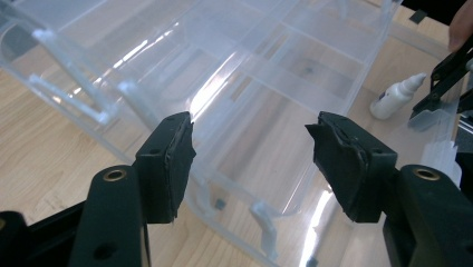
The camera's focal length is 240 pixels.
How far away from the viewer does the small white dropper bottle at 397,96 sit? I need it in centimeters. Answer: 31.0 cm
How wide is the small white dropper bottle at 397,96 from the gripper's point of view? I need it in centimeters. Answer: 3.0 cm
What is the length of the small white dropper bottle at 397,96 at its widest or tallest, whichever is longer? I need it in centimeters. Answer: 8.2 cm
